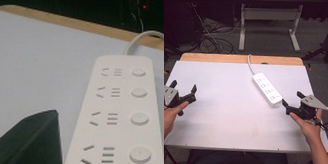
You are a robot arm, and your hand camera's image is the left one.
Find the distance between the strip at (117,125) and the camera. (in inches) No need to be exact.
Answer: about 8 in
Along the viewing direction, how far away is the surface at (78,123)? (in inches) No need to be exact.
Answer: about 8 in
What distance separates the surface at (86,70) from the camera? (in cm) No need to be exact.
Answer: about 36 cm
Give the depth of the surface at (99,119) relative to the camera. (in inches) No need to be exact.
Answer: about 8 in
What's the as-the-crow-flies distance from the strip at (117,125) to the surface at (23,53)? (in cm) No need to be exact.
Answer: about 26 cm
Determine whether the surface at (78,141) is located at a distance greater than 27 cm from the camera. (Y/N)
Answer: N
